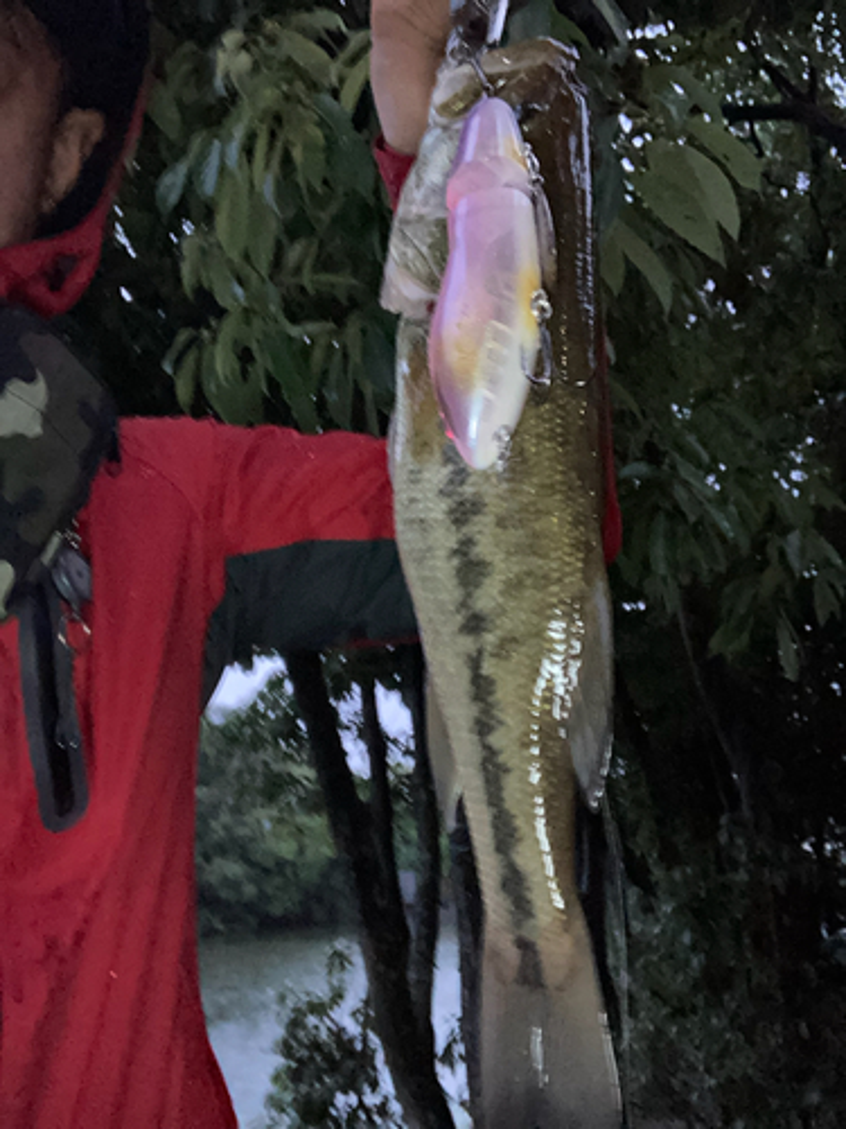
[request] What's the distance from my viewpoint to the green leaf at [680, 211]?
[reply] 99.6 centimeters.
